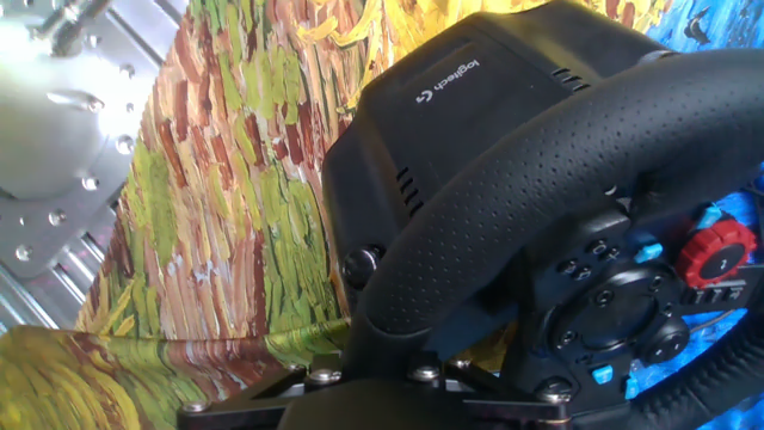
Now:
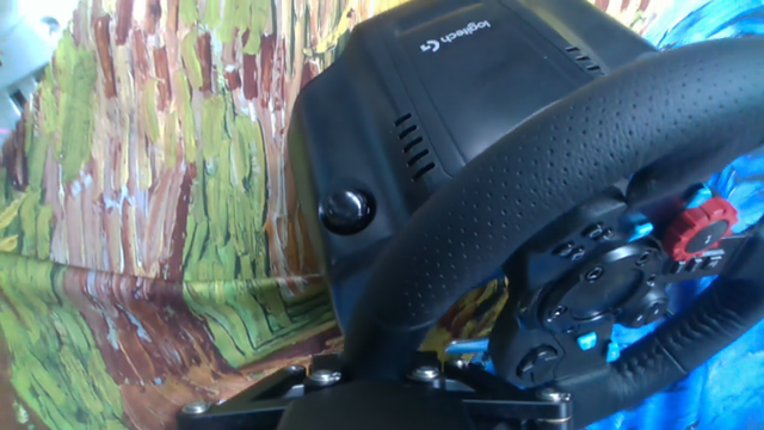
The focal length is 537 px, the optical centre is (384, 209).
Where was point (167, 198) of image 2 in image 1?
[245, 265]
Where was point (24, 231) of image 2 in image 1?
[138, 311]
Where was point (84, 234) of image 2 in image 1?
[184, 307]
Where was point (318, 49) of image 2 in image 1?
[349, 105]
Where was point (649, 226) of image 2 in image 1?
[659, 247]
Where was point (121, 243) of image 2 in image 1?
[214, 309]
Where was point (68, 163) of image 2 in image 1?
[162, 248]
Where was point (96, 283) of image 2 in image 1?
[194, 353]
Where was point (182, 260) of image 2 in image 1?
[265, 317]
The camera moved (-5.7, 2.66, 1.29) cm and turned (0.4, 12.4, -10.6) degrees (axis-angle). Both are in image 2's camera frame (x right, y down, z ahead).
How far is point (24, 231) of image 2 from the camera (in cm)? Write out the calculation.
Match in image 1: (138, 311)
Lens distortion: small
Corrected for the turn = (138, 311) rotated by (-0.4, -12.4, 10.6) degrees = (-39, 264)
Shift in x = -39 - 24 = -63 px
Pixels from centre = -39 - 384 = -423 px
Depth = (focal length * move right - pixels from centre * move ahead) / shift = (537 * (-5.7) - (-423) * 1.29) / (-63) = (-3060.9 - (-545.67)) / (-63) = -2515.23 / (-63) = 39.9 cm
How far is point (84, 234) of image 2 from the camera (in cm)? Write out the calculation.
Match in image 1: (184, 307)
Lens distortion: small
Corrected for the turn = (184, 307) rotated by (-0.4, -12.4, 10.6) degrees = (20, 268)
Shift in x = 20 - 84 = -64 px
Pixels from centre = 20 - 384 = -364 px
Depth = (focal length * move right - pixels from centre * move ahead) / shift = (537 * (-5.7) - (-364) * 1.29) / (-64) = (-3060.9 - (-469.56)) / (-64) = -2591.34 / (-64) = 40.5 cm
